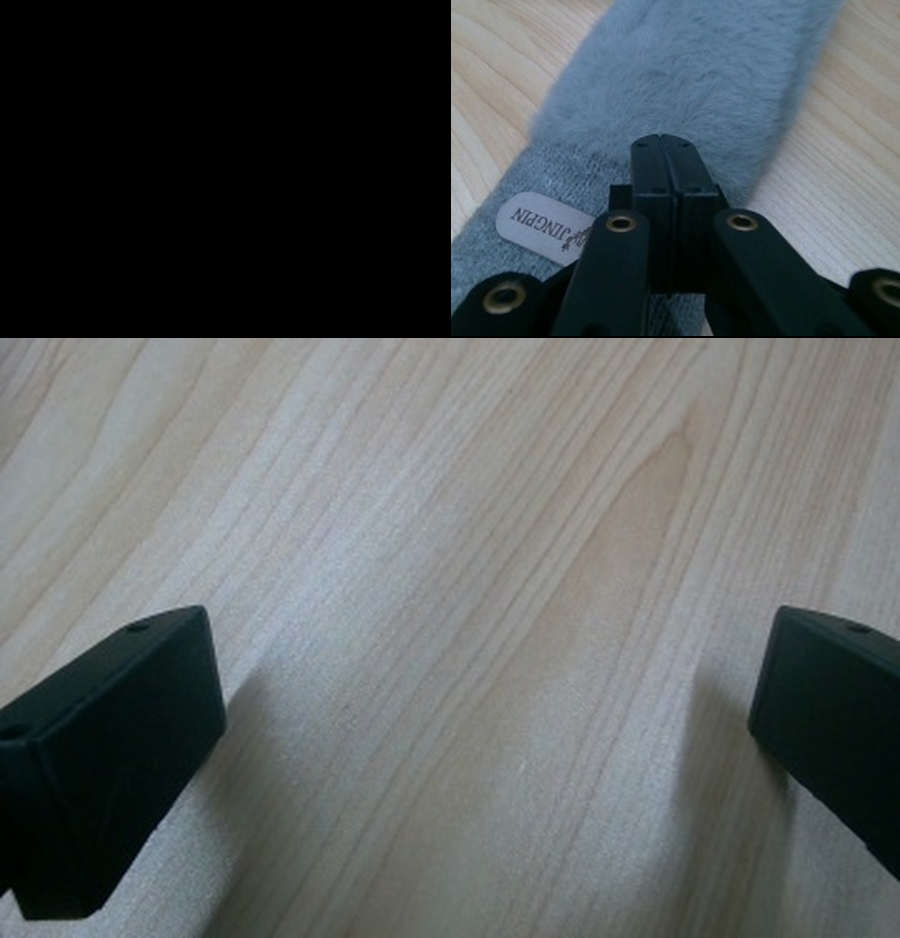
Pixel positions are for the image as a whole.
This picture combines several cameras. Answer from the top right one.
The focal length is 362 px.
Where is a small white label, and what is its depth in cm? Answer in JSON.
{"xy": [544, 227], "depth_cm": 10.5}
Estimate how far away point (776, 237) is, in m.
0.065
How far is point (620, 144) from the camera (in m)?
0.131
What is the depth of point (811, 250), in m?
0.132
